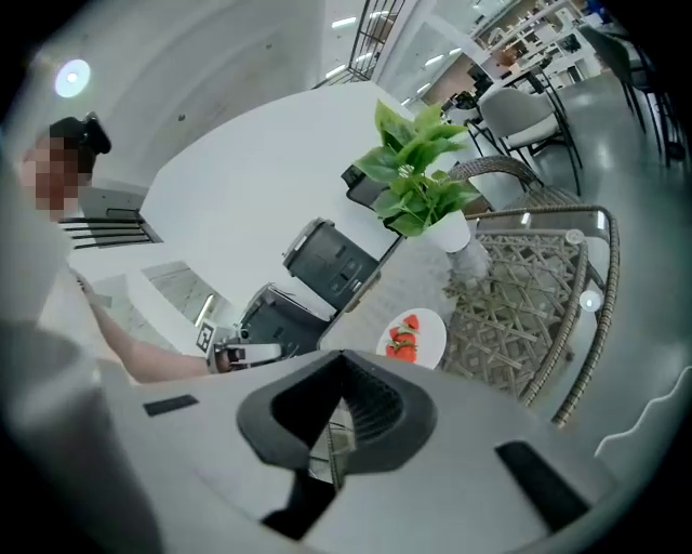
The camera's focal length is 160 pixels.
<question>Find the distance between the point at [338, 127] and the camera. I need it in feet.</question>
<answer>Looks like 5.6ft.</answer>
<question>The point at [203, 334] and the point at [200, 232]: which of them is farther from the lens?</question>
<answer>It would be the point at [200, 232].</answer>
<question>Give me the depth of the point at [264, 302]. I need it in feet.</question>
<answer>Around 4.5ft.</answer>
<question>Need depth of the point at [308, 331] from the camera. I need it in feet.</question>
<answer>Estimated at 4.8ft.</answer>
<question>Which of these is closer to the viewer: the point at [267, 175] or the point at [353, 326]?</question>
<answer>The point at [353, 326], it seems.</answer>
